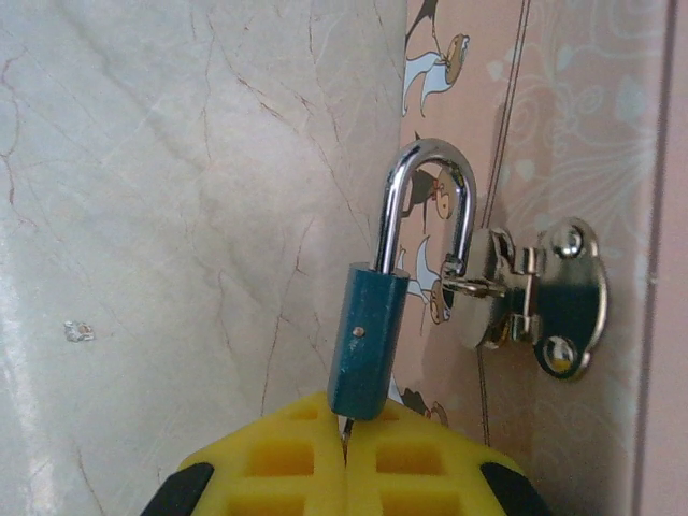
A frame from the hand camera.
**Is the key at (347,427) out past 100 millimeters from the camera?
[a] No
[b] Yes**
a

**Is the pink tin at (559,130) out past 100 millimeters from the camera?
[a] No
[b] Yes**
a

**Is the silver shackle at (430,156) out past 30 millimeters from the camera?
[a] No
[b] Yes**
b

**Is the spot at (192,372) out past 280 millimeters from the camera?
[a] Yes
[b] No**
b

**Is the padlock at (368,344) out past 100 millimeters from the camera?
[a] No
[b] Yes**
a

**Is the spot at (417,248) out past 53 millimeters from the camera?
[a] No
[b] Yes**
b

